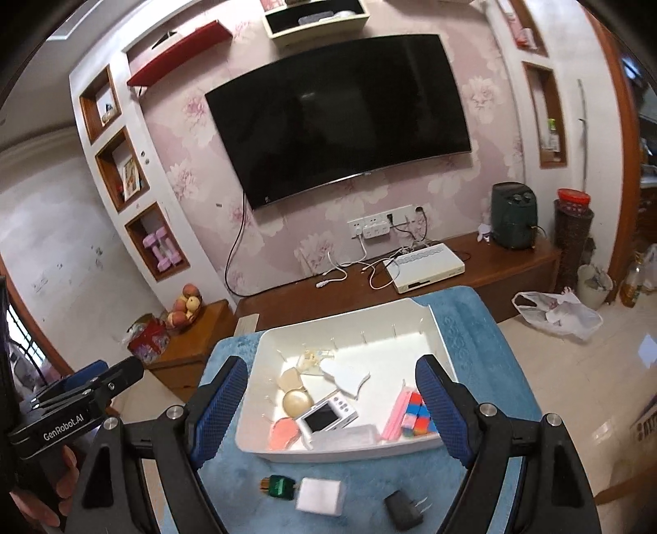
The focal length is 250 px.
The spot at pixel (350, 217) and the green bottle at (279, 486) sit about 1078 mm from each other.
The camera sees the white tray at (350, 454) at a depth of 261 mm.
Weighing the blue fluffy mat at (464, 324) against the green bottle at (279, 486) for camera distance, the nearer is the green bottle.
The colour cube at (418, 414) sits 281 mm from the camera.
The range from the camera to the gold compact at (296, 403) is 389 mm.
